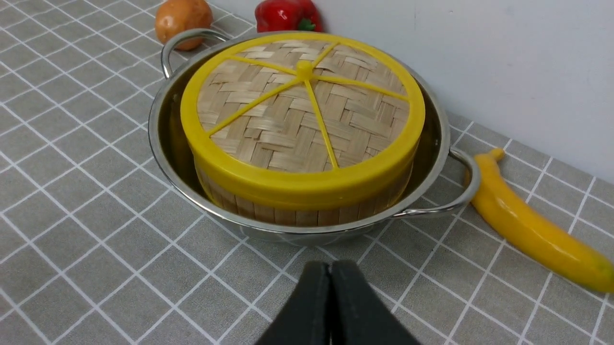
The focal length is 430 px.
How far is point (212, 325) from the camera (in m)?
0.363
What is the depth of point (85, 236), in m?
0.412
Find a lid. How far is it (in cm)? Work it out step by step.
Location: (295, 125)
Edges: (182, 120), (423, 120)
Apparent size = 423 - 182 = 241 px
Real size ≈ 21.5 cm
Depth = focal length · real size / apparent size = 430 · 21.5 / 241 = 38.4 cm
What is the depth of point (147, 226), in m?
0.424
